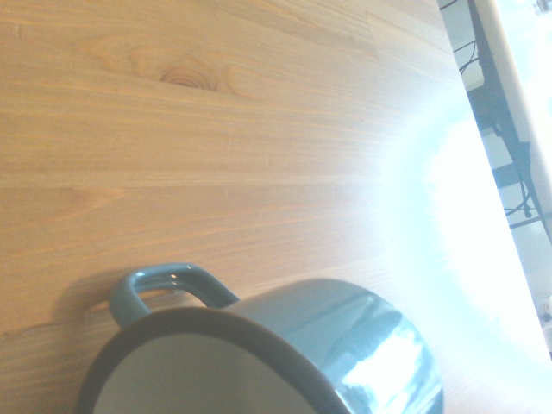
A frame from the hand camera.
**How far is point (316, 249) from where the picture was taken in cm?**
The depth is 26.9 centimeters.

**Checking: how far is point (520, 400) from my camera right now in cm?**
It's 40.4 centimeters away.

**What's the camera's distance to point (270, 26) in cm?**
30.1 centimeters from the camera.

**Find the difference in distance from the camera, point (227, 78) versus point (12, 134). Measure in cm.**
The gap is 9.0 centimeters.

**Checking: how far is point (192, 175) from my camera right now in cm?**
About 22.0 centimeters.

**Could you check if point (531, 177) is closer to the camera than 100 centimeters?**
yes

